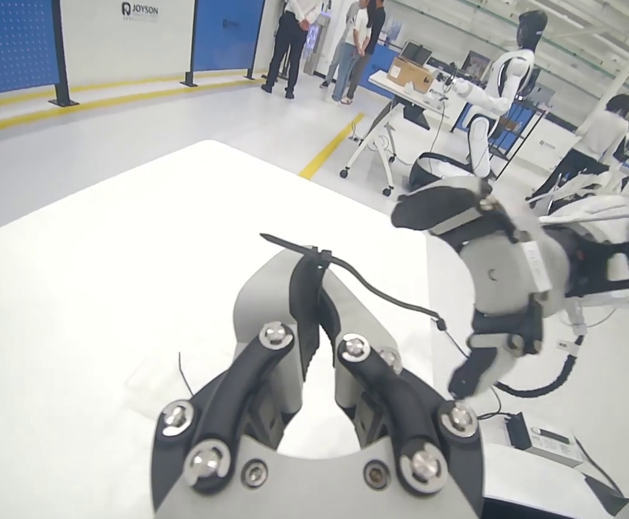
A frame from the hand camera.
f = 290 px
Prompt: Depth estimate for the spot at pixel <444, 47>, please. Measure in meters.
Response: 4.86 m

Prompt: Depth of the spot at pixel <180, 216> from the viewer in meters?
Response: 0.47 m

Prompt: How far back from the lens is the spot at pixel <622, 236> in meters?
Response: 0.20 m

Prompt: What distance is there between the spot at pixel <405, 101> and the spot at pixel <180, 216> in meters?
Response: 2.08 m

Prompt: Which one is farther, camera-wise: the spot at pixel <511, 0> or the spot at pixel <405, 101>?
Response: The spot at pixel <511, 0>

